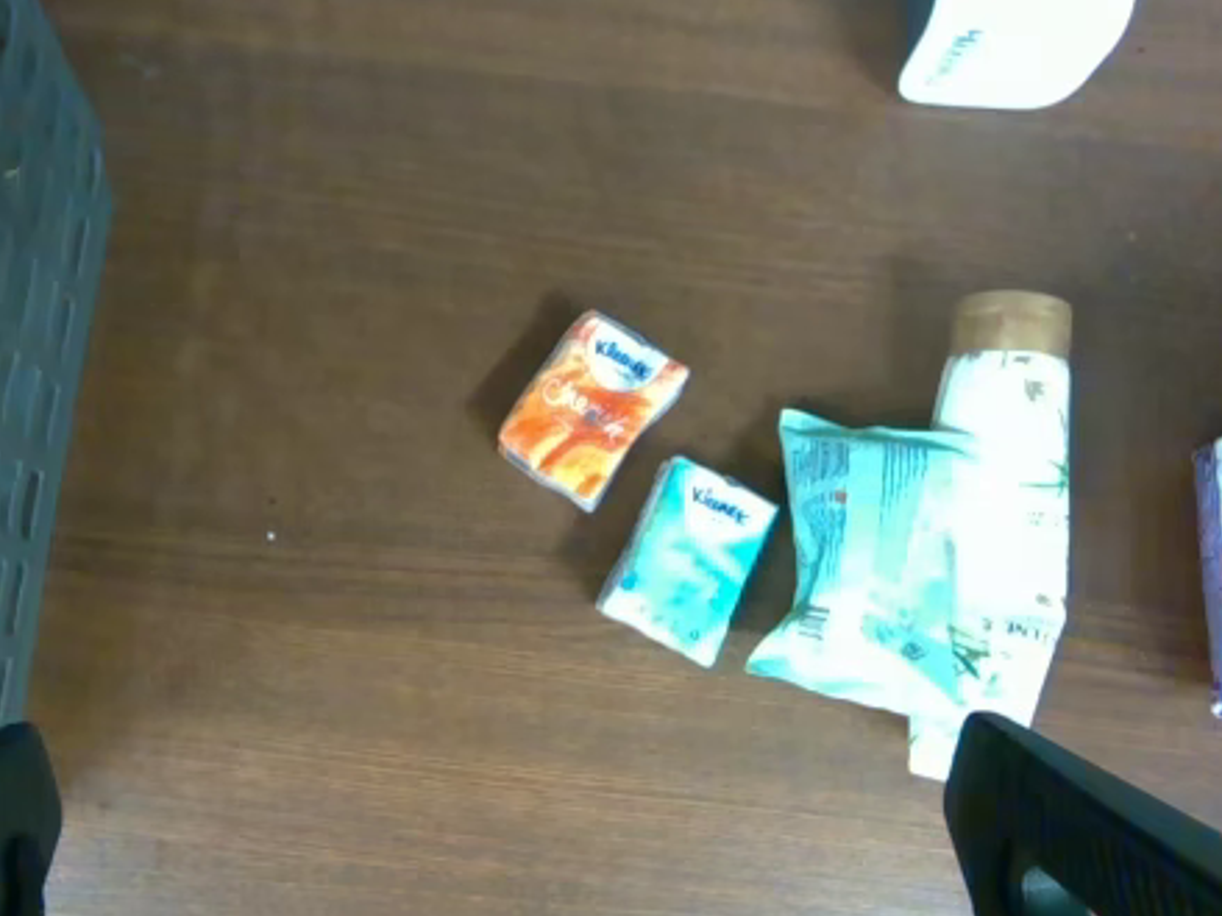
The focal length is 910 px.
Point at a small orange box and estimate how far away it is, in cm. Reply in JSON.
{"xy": [602, 391], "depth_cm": 39.6}
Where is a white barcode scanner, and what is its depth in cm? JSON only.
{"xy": [1017, 12], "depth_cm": 40.2}
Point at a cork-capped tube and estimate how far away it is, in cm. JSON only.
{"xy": [1003, 321], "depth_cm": 38.9}
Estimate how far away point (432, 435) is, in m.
0.42
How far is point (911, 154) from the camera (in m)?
0.45
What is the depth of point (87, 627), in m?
0.39
